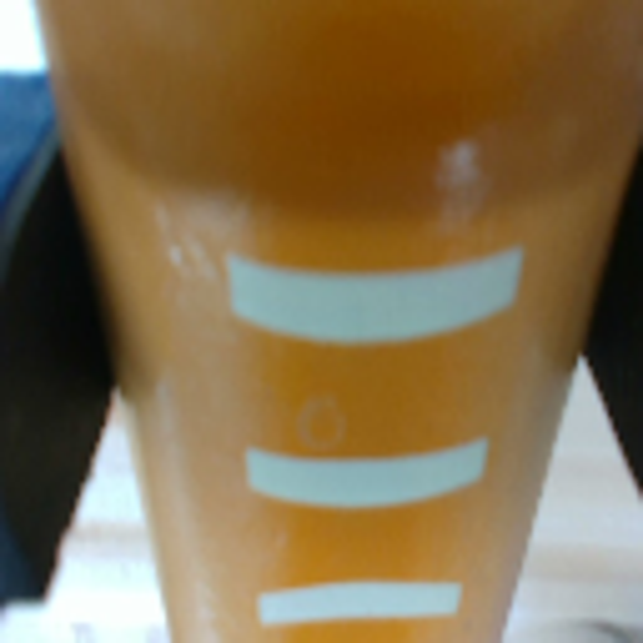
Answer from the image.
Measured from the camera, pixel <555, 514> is 0.37 m away.
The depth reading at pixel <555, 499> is 0.36 m.
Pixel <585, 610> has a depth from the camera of 0.42 m.
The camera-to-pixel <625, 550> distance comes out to 0.39 m.
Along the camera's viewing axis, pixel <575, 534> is 0.38 m out.
